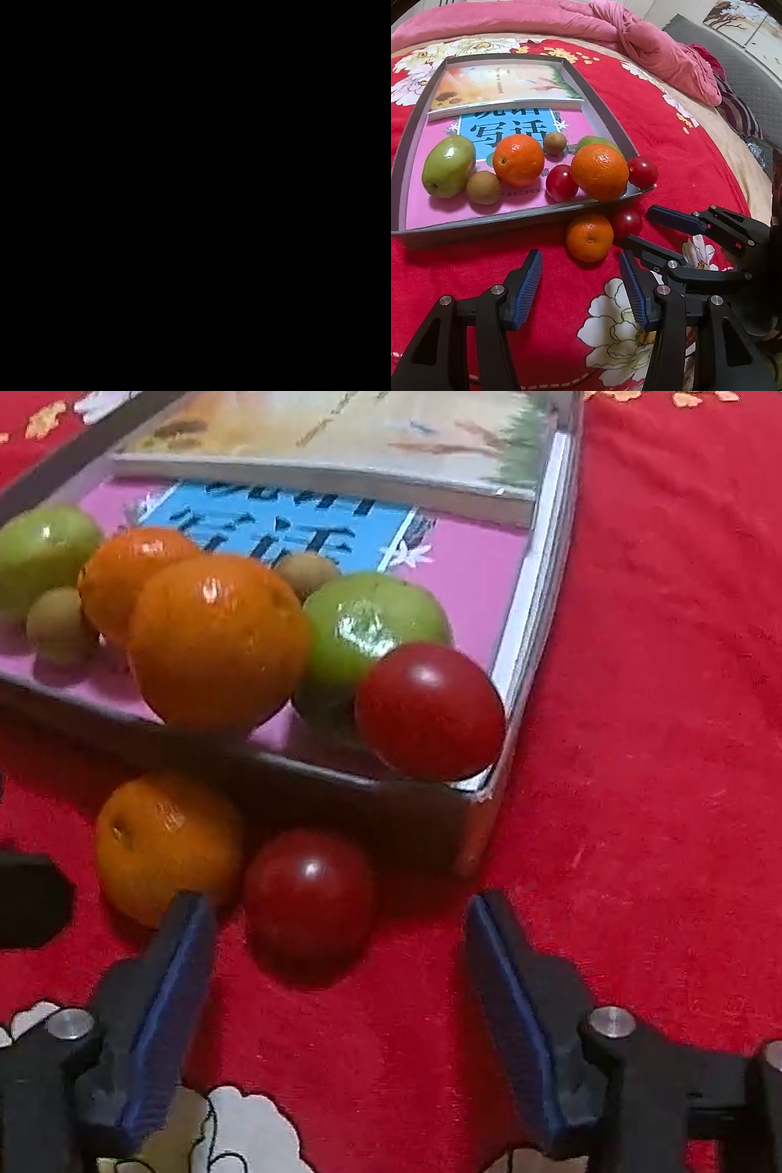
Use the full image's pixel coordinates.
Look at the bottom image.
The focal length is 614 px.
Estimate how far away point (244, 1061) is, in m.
0.124
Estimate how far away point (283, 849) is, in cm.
13.4
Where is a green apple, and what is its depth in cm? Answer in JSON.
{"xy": [370, 636], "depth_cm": 14.3}
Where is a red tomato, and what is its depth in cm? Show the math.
Location: (310, 896)
Edge pixels: (243, 908), (380, 908)
Span in pixels = 380 − 243 = 137 px
True span ≈ 3.1 cm
Distance from the camera = focal length × true span / span in pixels = 614 × 3.1 / 137 = 13.9 cm
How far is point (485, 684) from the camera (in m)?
0.118
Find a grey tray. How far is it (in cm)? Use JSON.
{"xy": [192, 735], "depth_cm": 13.4}
